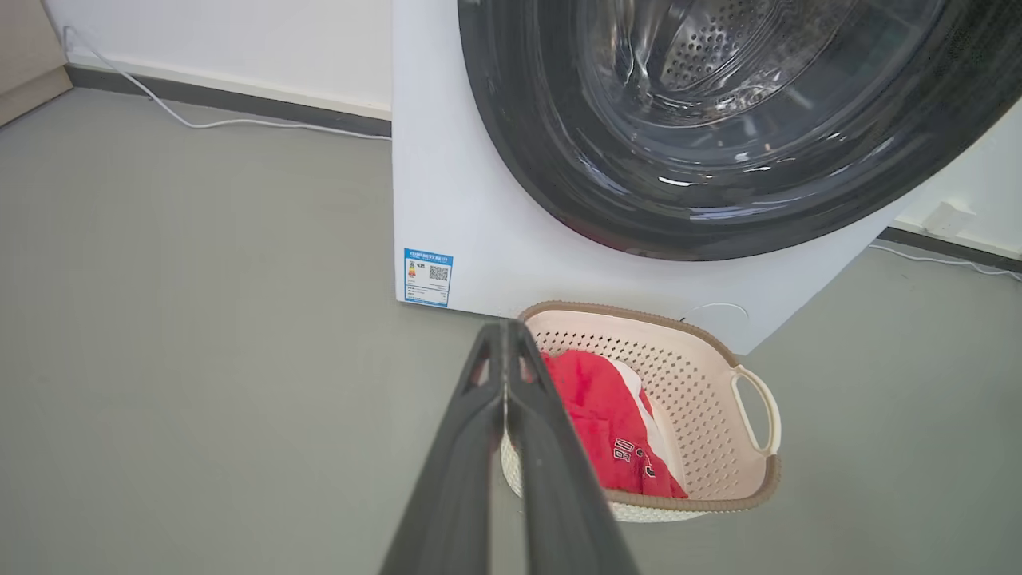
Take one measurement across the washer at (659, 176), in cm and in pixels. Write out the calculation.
Actual size ≈ 53.9 cm
Edges: (394, 176), (928, 176)
Apparent size = 928 - 394 = 534 px
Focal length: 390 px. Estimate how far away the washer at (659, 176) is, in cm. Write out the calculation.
Depth = focal length * actual size / apparent size = 390 * 53.9 / 534 = 39.4 cm
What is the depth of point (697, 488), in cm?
46.7
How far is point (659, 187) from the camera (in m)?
0.413
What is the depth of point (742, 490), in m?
0.410
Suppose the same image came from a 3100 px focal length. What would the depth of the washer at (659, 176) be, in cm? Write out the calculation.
Depth = focal length * actual size / apparent size = 3100 * 53.9 / 534 = 312.9 cm
